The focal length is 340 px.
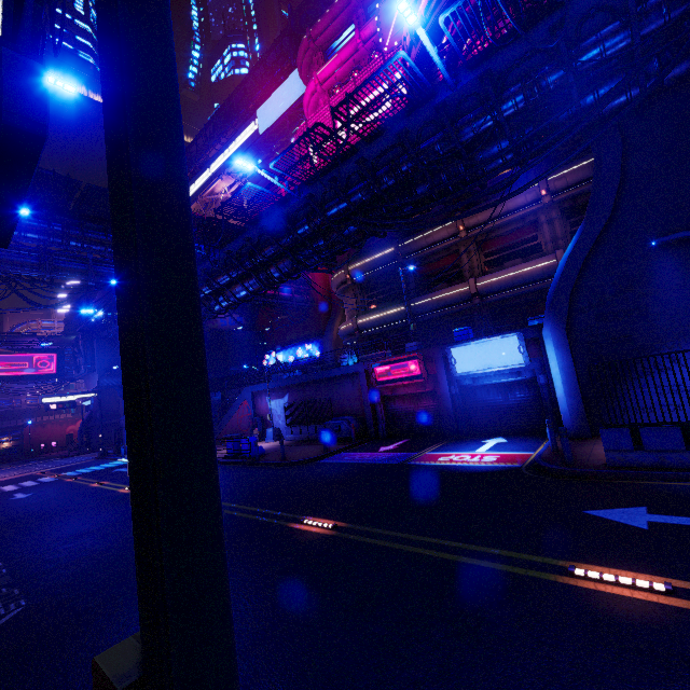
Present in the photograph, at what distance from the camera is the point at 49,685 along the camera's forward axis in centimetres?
471

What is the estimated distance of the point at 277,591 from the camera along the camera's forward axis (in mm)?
6141

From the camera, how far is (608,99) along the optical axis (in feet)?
32.7

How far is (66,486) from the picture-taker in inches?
856

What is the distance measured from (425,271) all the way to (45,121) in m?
25.2

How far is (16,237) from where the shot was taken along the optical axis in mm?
22891

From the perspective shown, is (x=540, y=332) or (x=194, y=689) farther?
(x=540, y=332)

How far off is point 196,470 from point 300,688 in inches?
186

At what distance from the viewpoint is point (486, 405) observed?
1791 centimetres

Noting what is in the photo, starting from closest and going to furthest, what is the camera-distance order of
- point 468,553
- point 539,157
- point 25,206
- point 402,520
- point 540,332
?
point 468,553 → point 402,520 → point 539,157 → point 540,332 → point 25,206

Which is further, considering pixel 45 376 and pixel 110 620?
pixel 45 376

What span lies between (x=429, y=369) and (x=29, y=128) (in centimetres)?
1834

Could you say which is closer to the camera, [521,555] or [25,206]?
[521,555]

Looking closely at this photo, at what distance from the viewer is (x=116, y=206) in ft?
3.59

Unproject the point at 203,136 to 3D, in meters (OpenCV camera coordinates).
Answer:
(-22.70, -33.41, 55.25)

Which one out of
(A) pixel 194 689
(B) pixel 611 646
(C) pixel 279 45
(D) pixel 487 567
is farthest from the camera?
(C) pixel 279 45

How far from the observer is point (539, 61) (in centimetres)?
1070

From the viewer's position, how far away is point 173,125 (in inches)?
46.2

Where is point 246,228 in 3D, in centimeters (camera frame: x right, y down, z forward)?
(-534, -634, 1869)

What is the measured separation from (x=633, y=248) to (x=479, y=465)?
371 inches

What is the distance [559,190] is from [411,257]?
9799mm

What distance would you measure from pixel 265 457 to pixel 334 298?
2718 cm

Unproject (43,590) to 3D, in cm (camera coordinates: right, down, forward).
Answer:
(-667, 543, 763)
